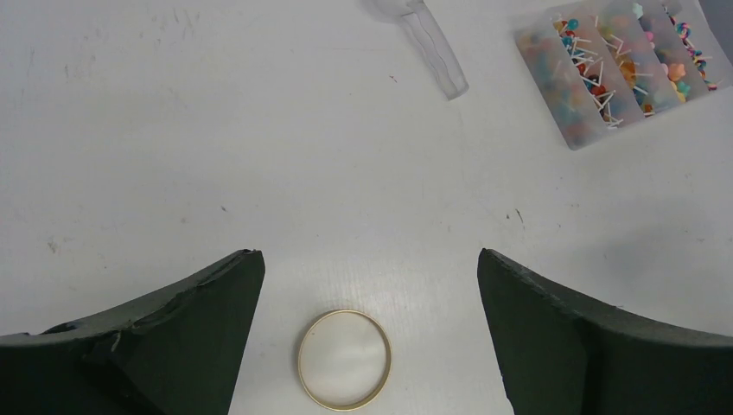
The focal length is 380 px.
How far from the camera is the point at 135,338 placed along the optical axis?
0.071 m

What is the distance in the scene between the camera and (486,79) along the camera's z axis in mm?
473

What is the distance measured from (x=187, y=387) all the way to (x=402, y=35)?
0.452 metres

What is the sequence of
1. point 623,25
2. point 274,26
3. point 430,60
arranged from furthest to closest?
point 623,25 → point 430,60 → point 274,26

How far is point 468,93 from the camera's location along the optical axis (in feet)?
1.505

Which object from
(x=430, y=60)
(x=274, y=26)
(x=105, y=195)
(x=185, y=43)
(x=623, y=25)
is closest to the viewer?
(x=105, y=195)

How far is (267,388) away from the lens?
0.317 metres

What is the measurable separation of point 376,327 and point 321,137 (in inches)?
7.81

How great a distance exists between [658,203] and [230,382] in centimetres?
57.7

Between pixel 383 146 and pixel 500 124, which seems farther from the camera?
pixel 500 124

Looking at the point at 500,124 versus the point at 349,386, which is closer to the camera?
the point at 349,386

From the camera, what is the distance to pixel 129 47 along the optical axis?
361 mm

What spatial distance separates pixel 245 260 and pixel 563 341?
0.100m

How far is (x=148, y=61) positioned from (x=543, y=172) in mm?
451

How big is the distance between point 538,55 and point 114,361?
53.7 cm

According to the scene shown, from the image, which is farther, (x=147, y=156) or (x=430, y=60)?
(x=430, y=60)

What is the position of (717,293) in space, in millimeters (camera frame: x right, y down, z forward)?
(454, 108, 486)

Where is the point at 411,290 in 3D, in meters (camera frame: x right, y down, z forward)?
(0.039, 0.079, 0.375)

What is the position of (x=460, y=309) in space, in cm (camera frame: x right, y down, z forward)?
(9.0, 10.1, 38.4)

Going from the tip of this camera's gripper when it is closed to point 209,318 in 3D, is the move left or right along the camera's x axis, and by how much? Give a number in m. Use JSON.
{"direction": "left", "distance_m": 0.043}

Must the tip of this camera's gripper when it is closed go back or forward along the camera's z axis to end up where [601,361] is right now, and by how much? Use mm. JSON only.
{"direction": "back", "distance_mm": 82}

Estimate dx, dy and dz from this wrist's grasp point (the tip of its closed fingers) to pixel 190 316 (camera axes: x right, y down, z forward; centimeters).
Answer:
(-4.3, 0.7, -5.7)

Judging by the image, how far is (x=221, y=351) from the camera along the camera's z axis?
0.111 m

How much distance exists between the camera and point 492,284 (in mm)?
129

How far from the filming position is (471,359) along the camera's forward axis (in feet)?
1.227

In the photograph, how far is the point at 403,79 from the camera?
0.438 meters

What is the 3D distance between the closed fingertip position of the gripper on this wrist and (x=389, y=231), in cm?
23.7
